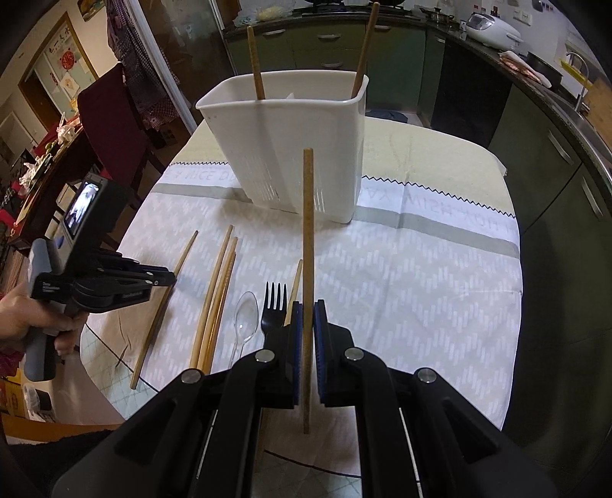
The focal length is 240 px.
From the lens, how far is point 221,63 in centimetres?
105.9

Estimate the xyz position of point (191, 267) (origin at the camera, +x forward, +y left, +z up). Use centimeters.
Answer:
(27.6, 14.3, -1.8)

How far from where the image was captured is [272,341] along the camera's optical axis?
0.094 meters

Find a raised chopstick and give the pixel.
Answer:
(308, 245)

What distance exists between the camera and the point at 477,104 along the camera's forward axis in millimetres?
666

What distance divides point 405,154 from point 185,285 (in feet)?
1.173

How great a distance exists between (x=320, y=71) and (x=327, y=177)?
0.327ft

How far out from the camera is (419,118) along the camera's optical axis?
1416mm

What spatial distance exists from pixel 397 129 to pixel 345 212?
0.728ft

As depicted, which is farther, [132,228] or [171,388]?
[132,228]

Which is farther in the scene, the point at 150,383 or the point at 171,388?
the point at 150,383

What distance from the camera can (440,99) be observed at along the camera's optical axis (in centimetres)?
100.0

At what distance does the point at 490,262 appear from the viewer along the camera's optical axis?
0.217 meters

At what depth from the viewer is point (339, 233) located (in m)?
0.265

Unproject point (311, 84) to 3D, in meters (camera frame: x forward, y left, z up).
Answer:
(0.172, -0.007, 0.151)

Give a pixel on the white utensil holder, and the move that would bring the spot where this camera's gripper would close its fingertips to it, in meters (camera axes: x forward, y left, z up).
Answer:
[291,153], offset (0.059, 0.012, 0.121)

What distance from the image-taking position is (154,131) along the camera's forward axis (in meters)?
1.623

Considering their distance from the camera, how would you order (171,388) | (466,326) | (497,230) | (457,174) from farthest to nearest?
(457,174), (497,230), (466,326), (171,388)

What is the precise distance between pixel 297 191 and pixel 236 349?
0.176m
